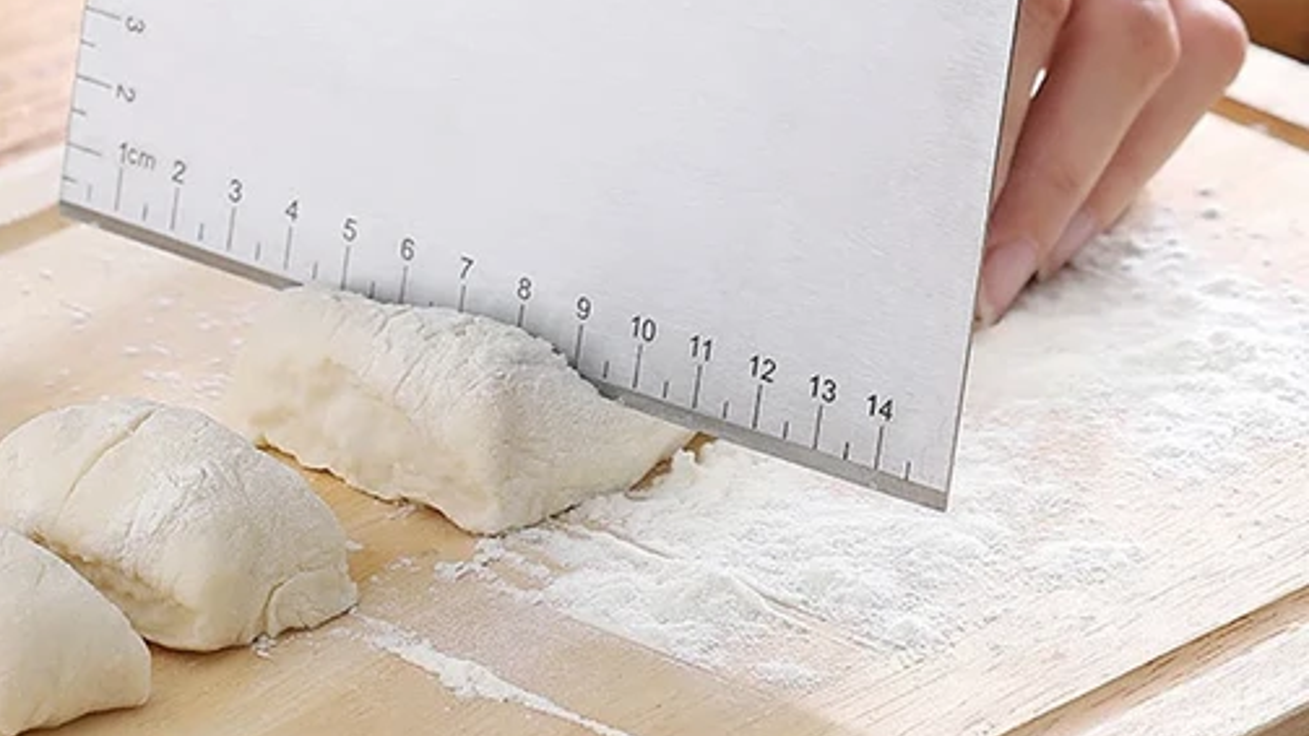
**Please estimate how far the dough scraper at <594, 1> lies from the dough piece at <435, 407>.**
6.5 cm

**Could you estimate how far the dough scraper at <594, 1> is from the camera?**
62.9 cm

